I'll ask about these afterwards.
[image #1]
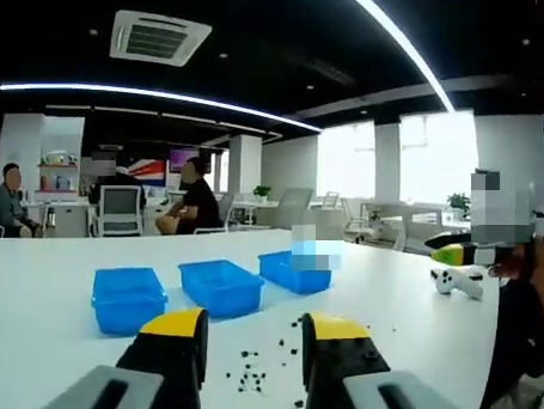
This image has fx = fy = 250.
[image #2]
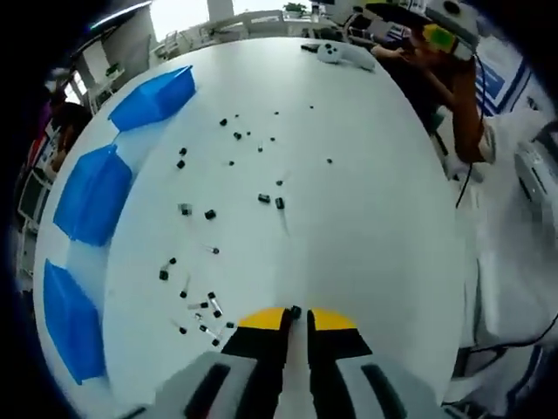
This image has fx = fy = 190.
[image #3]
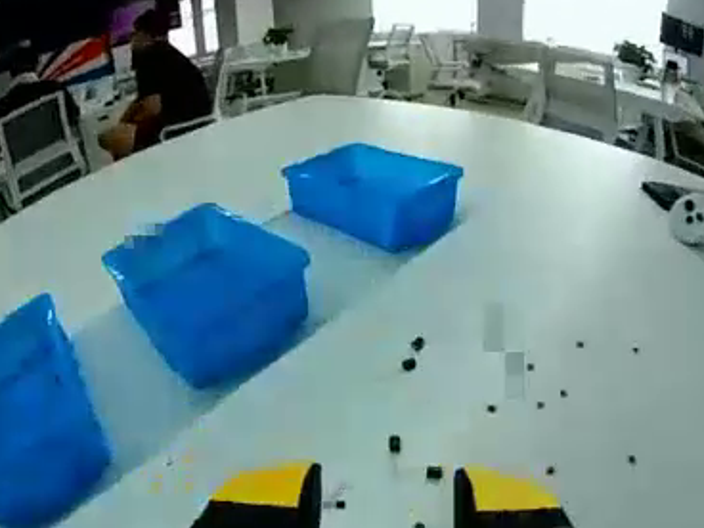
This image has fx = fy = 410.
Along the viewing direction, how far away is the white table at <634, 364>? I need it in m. about 0.24 m
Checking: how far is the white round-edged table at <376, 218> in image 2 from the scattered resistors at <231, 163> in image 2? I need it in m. about 0.15 m
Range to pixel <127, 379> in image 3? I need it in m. about 0.26 m
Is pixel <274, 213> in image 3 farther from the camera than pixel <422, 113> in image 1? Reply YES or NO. NO
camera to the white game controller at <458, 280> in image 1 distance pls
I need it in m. about 0.46 m
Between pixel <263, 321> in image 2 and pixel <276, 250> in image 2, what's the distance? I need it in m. about 0.06 m
